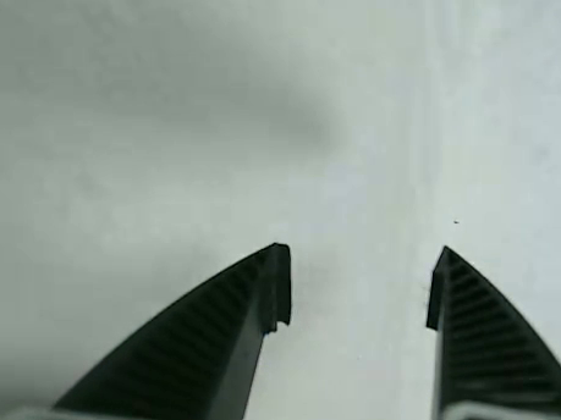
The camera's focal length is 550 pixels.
How far is the point at (276, 12) from me, looking through this camera? Tell me briefly.
The point at (276, 12) lies at roughly 148 mm from the camera.
Is the point at (204, 235) out past 300 mm from the camera? (yes/no)
No
Give me the range from the camera to the point at (427, 247). Tell me briefly.
The depth of the point at (427, 247) is 171 mm.
